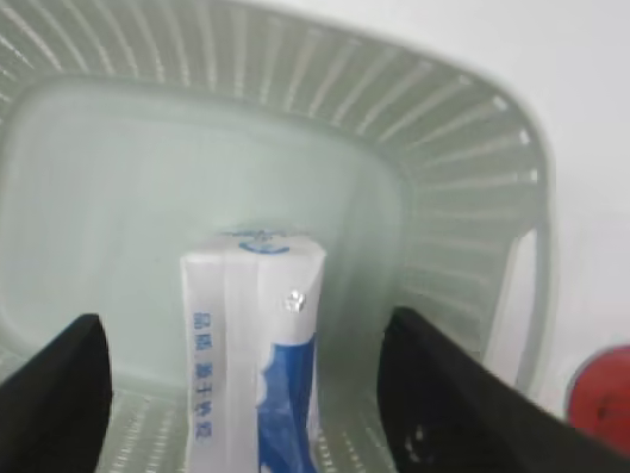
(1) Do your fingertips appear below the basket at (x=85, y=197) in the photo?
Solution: Yes.
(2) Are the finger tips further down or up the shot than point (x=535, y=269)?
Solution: The finger tips are further down in the shot.
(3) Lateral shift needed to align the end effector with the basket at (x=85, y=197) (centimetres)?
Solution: For the basket at (x=85, y=197): 6.7 centimetres to the left.
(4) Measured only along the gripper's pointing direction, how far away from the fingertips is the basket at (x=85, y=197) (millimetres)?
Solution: Roughly 135 millimetres.
